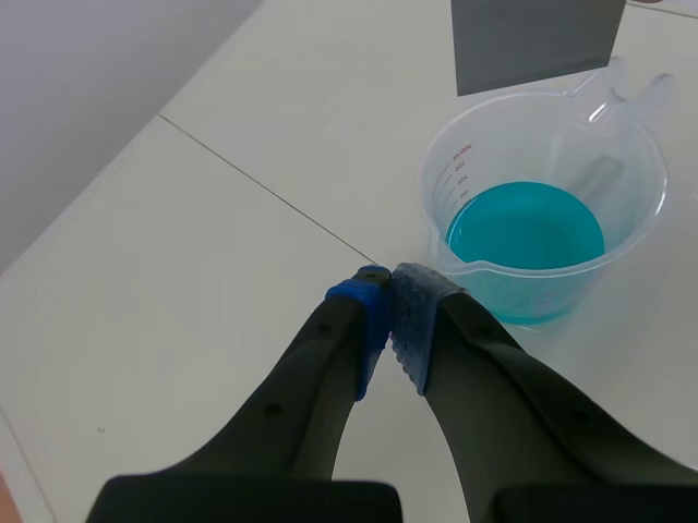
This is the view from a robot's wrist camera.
Prompt: I want the one farther from the camera, point (502, 155) or point (214, 39).
Response: point (214, 39)

Prompt: Straight-line distance, point (214, 39) to point (113, 450)? (Unit: mm) Roughly is fine. Just the number.
Response: 508

Prompt: If I'm looking through this camera, how far away is point (325, 32)? (Unit: mm) Roughly is fine. Just the number.
Response: 376

